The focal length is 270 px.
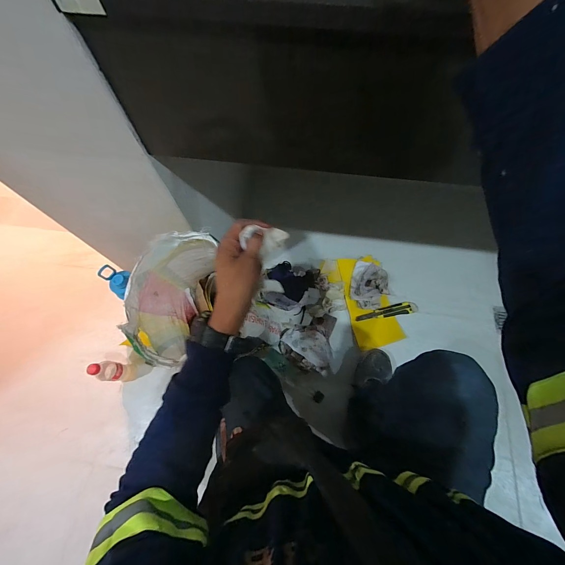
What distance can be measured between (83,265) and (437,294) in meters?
1.277

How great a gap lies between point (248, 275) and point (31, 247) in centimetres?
118.0

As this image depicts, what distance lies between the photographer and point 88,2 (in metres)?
0.258

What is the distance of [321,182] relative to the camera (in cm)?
98.6

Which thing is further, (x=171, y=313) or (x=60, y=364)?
(x=60, y=364)

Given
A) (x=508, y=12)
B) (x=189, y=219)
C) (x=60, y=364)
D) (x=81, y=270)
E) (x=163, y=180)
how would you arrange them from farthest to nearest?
(x=81, y=270) → (x=60, y=364) → (x=189, y=219) → (x=163, y=180) → (x=508, y=12)

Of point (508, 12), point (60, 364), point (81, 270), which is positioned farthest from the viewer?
point (81, 270)

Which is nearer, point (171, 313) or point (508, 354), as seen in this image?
point (508, 354)

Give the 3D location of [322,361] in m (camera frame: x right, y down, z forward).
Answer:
(0.124, 0.244, 0.841)

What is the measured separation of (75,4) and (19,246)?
1167mm

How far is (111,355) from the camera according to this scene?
0.920 m

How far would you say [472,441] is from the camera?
1.278ft

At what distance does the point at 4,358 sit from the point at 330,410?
3.627ft

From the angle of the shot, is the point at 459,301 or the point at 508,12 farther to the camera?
the point at 459,301

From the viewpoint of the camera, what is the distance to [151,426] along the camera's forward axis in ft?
1.096

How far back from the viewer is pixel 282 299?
2.938 feet

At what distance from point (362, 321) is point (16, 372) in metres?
1.179

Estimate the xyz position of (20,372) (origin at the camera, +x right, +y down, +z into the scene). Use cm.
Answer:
(-87.6, 30.0, 91.1)

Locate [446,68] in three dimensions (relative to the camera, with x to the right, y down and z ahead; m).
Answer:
(0.177, -0.231, 0.293)

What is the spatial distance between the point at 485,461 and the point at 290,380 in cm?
51.7

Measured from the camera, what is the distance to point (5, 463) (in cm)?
82.8

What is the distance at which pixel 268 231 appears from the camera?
15.62 inches

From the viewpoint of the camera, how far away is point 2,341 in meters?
0.943
